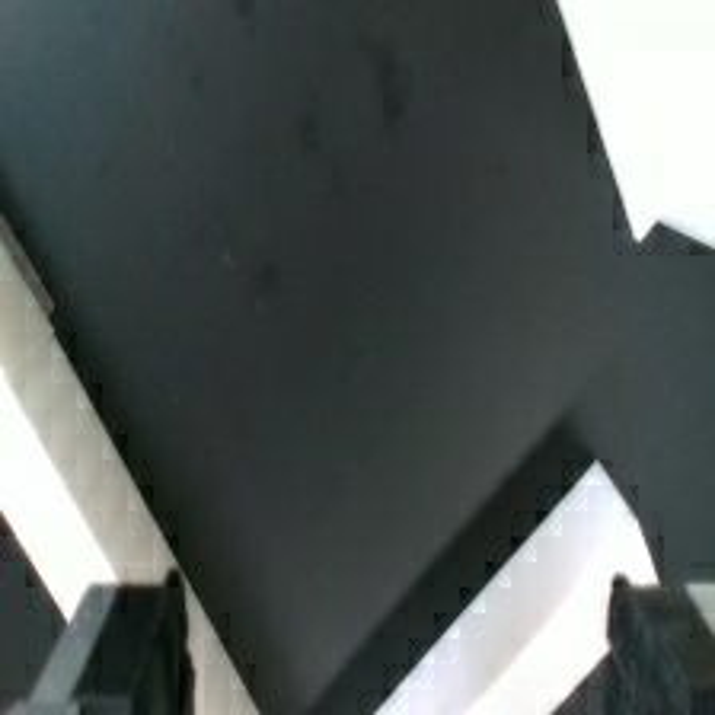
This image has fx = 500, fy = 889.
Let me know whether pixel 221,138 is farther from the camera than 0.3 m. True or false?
False
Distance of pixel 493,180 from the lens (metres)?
0.187 m
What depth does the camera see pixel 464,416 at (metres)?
0.201 m
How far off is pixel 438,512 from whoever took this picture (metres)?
0.208 m
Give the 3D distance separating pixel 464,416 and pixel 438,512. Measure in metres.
0.025 m
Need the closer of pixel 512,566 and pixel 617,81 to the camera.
Pixel 617,81
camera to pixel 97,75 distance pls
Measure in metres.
0.175 m
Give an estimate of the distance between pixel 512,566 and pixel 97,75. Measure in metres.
0.189 m
